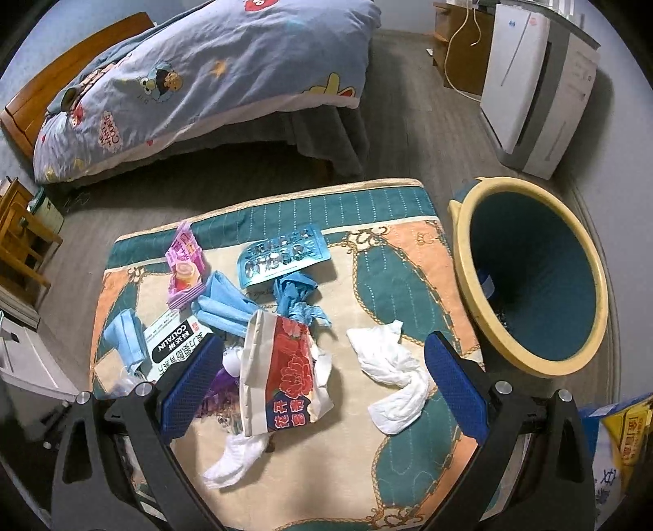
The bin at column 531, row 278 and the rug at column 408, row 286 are 0.299 meters apart.
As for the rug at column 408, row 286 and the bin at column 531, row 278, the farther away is the bin.
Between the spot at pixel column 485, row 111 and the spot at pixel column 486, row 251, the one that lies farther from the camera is the spot at pixel column 485, row 111.
